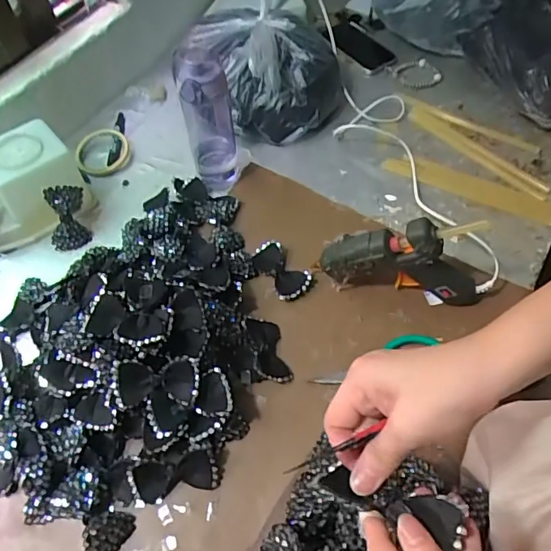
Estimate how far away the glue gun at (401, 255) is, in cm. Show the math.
Edge pixels: (316, 265), (475, 281)
Real span ≈ 20.4 cm
Apparent span = √((475 - 316)² + (281 - 265)²) = 160 px
Focal length ≈ 500 px
Distance from the camera = focal length · real span / apparent span = 500 · 20.4 / 160 = 63.8 cm
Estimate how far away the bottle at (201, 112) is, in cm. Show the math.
Edge pixels: (191, 47), (226, 193)
Real span ≈ 22.4 cm
Apparent span = √((226 - 191)² + (193 - 47)²) = 150 px
Distance from the camera = focal length · real span / apparent span = 500 · 22.4 / 150 = 74.7 cm
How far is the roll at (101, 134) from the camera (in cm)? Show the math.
Edge pixels: (75, 152), (131, 152)
Real span ≈ 9.5 cm
Apparent span = 131 - 75 = 56 px
Distance from the camera = focal length · real span / apparent span = 500 · 9.5 / 56 = 84.8 cm
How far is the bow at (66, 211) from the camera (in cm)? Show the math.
Edge pixels: (62, 185), (73, 249)
Real span ≈ 9.7 cm
Apparent span = √((73 - 62)² + (249 - 185)²) = 65 px
Distance from the camera = focal length · real span / apparent span = 500 · 9.7 / 65 = 74.6 cm
